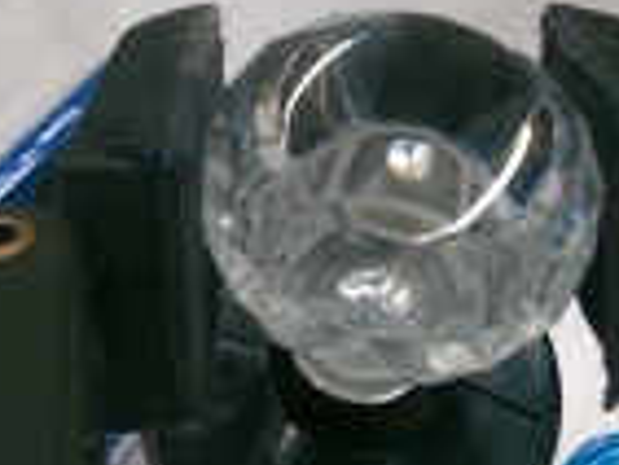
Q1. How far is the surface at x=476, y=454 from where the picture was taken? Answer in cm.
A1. Approximately 11.0 cm

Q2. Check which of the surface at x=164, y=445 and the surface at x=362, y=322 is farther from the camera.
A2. The surface at x=164, y=445

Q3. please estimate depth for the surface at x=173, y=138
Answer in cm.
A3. Approximately 8.4 cm

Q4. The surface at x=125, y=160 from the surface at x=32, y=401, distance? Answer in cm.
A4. Approximately 2.5 cm

